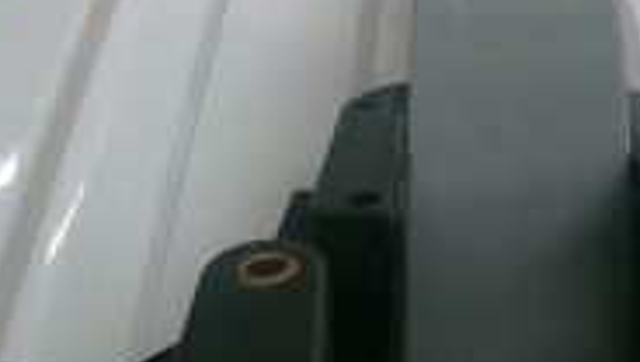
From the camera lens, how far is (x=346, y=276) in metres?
0.080

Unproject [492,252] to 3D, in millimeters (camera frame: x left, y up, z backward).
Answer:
(-19, -8, -81)

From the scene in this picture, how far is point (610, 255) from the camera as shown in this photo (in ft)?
0.263

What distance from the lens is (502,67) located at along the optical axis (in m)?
0.086

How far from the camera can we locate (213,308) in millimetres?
70

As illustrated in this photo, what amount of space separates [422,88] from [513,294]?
0.083 feet

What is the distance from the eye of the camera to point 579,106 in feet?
0.273

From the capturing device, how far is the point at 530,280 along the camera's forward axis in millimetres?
80

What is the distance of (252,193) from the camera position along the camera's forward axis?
11.8 cm

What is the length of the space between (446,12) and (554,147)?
2.2cm

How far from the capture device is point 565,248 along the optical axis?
8.1 centimetres

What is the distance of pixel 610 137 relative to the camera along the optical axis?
8.2 cm

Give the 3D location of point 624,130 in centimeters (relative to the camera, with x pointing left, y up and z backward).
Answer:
(-3.5, 0.6, -8.2)

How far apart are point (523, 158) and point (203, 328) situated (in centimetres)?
3.9

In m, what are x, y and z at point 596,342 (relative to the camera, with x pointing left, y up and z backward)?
(-0.030, -0.018, -0.080)
